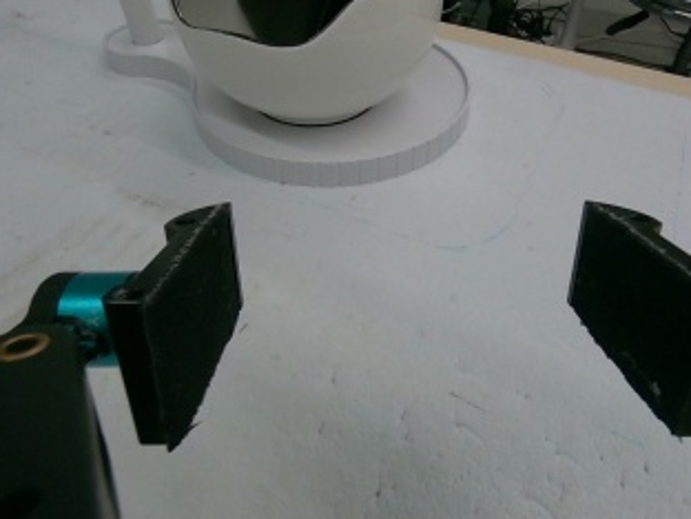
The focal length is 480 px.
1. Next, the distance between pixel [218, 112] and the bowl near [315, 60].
8.8 centimeters
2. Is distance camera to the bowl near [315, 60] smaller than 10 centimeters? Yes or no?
no
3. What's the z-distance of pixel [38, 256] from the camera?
Approximately 22.0 centimeters.
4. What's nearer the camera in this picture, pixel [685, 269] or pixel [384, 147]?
Pixel [685, 269].
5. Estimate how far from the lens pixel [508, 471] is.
Maybe 15.1 centimeters.
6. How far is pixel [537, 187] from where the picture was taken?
Looks like 24.2 centimeters.
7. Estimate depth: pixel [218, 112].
Pixel [218, 112] sits about 27.1 centimeters away.
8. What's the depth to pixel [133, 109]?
I'd estimate 30.0 centimeters.
